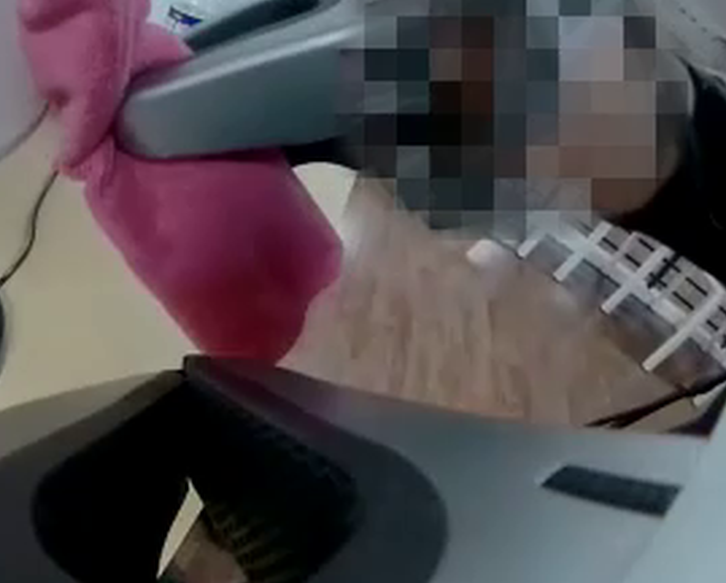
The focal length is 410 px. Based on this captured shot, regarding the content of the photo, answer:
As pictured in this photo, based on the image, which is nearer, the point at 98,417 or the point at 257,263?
the point at 98,417

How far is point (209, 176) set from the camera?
12.7 cm

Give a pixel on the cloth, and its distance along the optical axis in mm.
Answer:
(117, 63), 93 mm

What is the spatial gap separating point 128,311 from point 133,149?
23.4 centimetres

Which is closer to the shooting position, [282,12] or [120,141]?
[120,141]

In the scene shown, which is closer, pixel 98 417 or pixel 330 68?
pixel 98 417

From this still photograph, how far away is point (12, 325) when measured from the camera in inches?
9.10

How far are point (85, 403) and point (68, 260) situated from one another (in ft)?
0.987

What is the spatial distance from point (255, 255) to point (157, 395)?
82 millimetres

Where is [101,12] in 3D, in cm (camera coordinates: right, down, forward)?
(-7.0, -7.9, 8.0)

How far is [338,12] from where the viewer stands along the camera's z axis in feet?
0.356

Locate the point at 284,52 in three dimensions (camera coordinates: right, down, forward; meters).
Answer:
(-0.019, -0.069, 0.106)

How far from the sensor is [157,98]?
0.103 meters

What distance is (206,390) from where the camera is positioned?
3.15 inches

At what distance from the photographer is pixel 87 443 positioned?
0.177 feet

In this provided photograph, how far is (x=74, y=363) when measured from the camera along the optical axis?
0.252 metres

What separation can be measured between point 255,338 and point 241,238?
0.134 feet

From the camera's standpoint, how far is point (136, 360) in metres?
0.287
